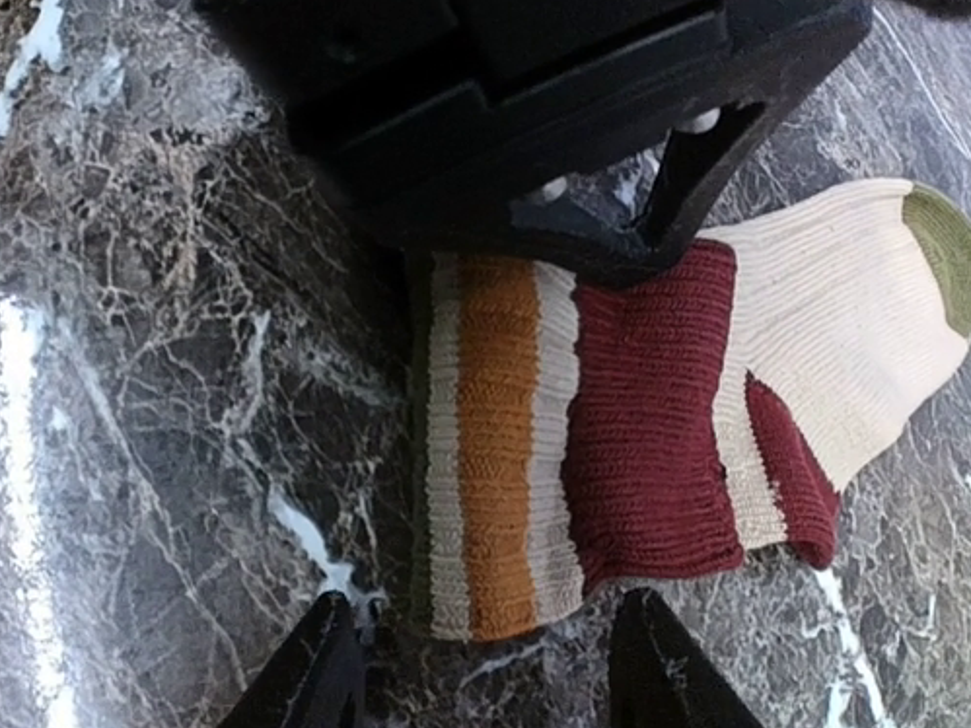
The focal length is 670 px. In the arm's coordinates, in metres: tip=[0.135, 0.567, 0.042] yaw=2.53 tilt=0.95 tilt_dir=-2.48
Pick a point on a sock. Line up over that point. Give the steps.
Sock: pixel (709, 401)
Going straight down, the gripper lands at: (459, 647)
Gap right in the picture ≈ 0.053 m
Gap up in the picture ≈ 0.048 m
Picture right, in the arm's axes = (cos(yaw), sin(yaw)) = (cos(2.53), sin(2.53)) = (-0.819, 0.574)
Picture up, in the arm's axes = (-sin(yaw), cos(yaw)) = (-0.574, -0.819)
Move = gap right × picture right + gap up × picture up = 0.053 × (-0.819, 0.574) + 0.048 × (-0.574, -0.819) = (-0.071, -0.009) m
Goal = tip + move = (0.135, 0.567) + (-0.071, -0.009) = (0.064, 0.558) m
Length of the move = √((-0.071)² + (-0.009)²) = 0.072 m
Lined up before moving (within 0.02 m)? 0.072 ≥ 0.02, so no
